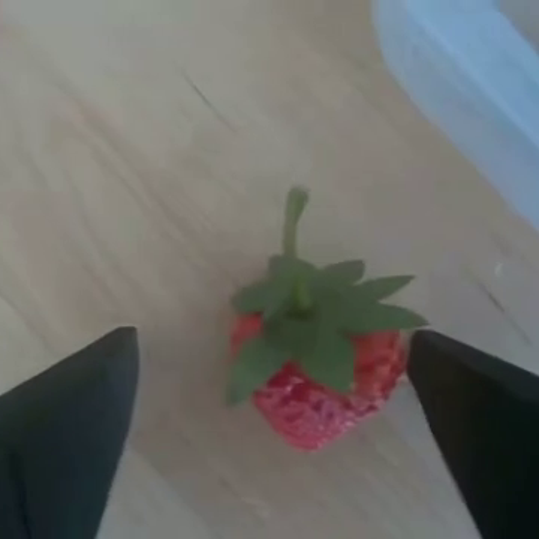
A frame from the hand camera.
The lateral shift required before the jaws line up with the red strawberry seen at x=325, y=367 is 0.8 cm right.
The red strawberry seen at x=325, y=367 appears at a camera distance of 10.5 cm.
